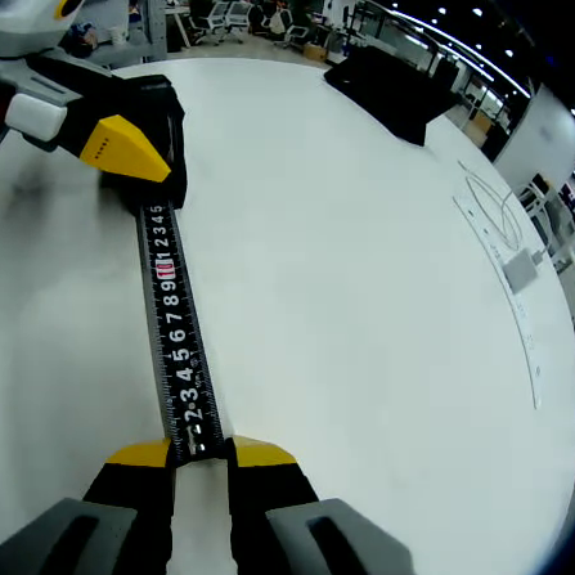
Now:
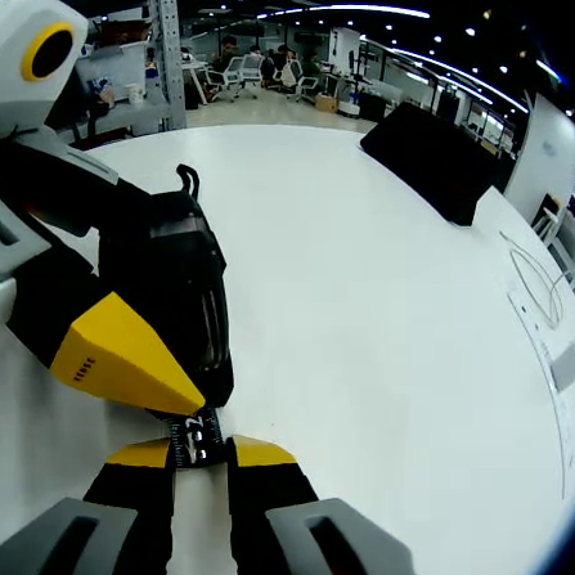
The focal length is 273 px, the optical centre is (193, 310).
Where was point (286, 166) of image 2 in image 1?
[250, 86]
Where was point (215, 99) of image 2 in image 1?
[199, 43]
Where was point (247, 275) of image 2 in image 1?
[208, 144]
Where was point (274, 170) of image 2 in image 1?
[239, 88]
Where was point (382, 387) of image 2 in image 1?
[315, 213]
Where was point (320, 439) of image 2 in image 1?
[263, 234]
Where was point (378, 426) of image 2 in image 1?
[313, 235]
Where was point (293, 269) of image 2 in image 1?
[245, 142]
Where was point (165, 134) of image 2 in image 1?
[146, 65]
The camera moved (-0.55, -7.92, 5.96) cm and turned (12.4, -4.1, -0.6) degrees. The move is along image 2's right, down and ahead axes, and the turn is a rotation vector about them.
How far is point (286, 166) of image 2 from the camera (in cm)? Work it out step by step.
Match in image 1: (250, 86)
Lens distortion: too large to triangulate
Depth: about 29.1 cm
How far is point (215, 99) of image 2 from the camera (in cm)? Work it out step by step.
Match in image 1: (199, 43)
Lens distortion: too large to triangulate
Depth: about 345.7 cm
